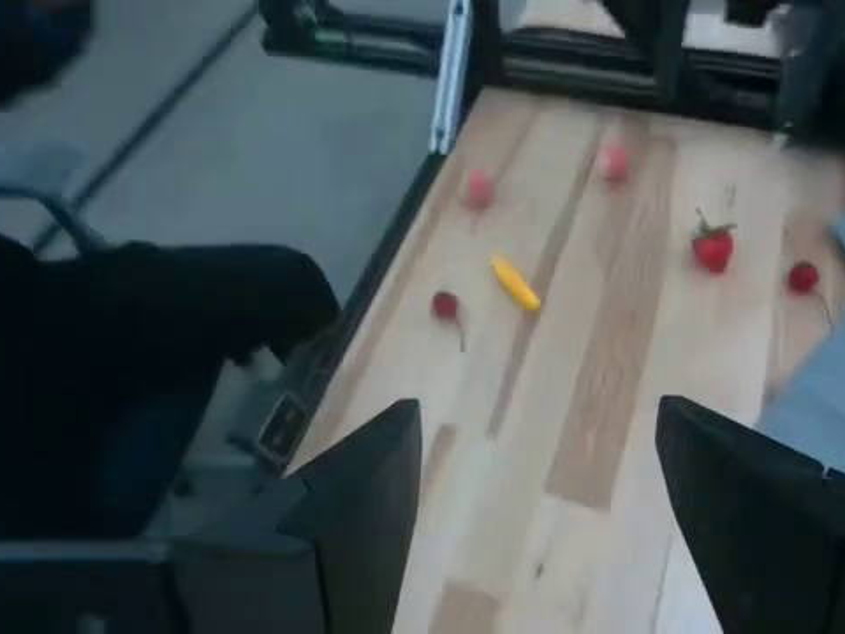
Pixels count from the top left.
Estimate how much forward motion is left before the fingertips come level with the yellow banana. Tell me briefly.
0.370 m ahead.

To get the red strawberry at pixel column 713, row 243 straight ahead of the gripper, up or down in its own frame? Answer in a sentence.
To aim directly at the red strawberry at pixel column 713, row 243, the end effector must shift, in its own frame, down.

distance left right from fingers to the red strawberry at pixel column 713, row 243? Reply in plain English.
For the red strawberry at pixel column 713, row 243: 0.176 m right.

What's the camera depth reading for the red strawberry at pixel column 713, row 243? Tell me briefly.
About 0.467 m from the camera.

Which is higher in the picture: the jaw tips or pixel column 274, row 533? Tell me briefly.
The jaw tips are higher in the picture.

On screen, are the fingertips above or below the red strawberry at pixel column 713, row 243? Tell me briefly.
The fingertips appear below the red strawberry at pixel column 713, row 243 in the image.

